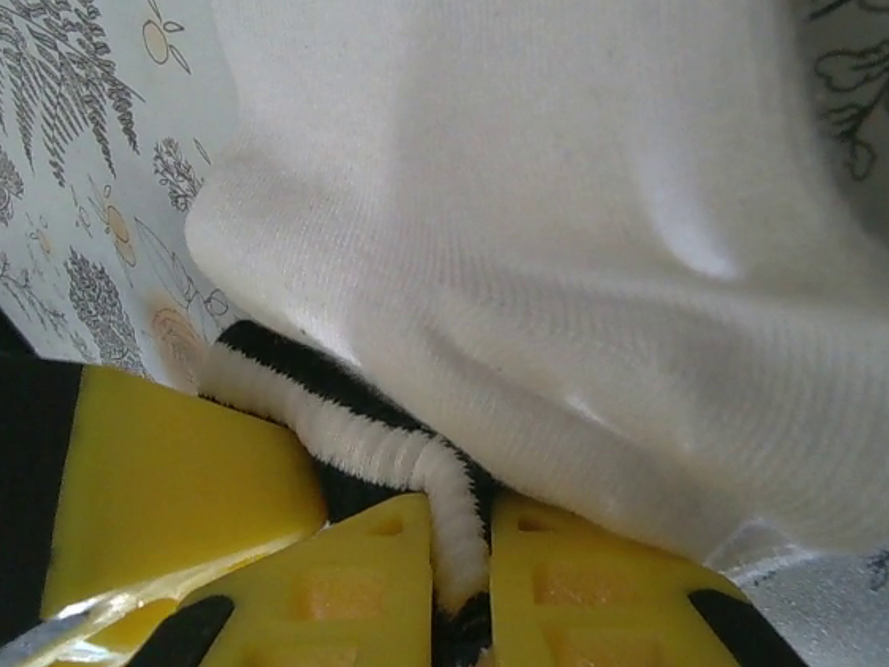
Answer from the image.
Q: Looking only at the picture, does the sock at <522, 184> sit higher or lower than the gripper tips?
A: higher
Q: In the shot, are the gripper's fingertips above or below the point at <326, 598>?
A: above
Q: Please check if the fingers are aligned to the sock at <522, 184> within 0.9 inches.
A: no
